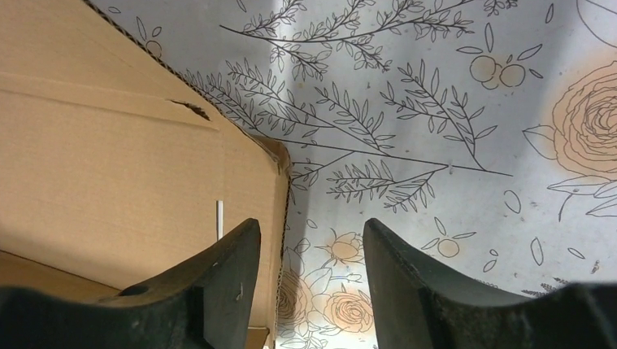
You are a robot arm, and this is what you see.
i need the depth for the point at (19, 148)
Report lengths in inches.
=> approx. 8.8 in
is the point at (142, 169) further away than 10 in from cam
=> no
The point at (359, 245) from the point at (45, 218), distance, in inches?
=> approx. 8.5 in
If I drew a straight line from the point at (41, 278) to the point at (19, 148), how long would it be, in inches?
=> approx. 3.7 in
